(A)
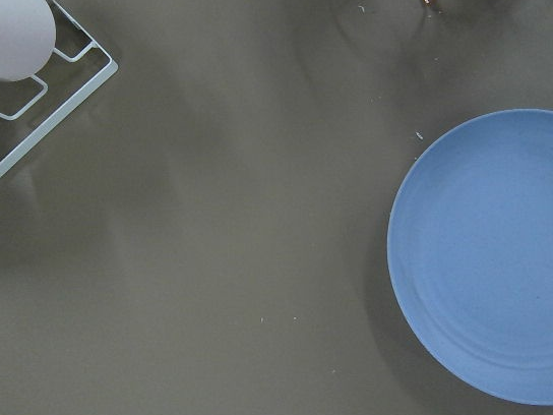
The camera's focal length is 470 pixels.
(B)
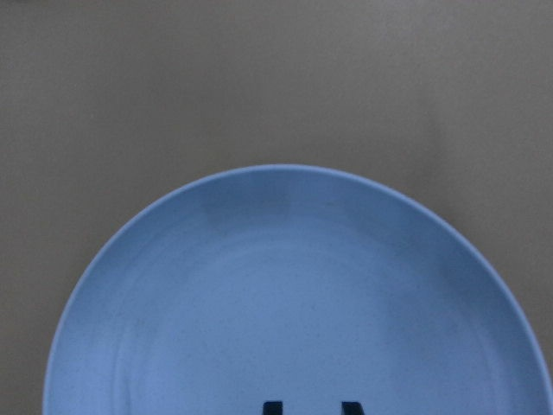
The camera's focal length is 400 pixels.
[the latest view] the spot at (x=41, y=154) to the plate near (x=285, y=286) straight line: 16 centimeters
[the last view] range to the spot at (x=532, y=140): 19 centimeters
